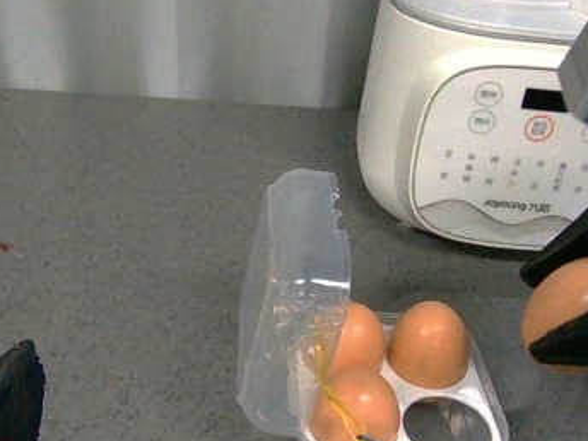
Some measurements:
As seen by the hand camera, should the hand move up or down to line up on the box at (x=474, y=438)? Down from the camera's view.
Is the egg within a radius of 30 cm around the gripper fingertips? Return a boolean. true
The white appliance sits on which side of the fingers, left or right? Should be right.
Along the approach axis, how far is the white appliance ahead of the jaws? The white appliance: 33.3 cm.
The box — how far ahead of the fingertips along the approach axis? 15.0 cm forward.
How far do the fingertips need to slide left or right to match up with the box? That's 9.3 cm to the right.
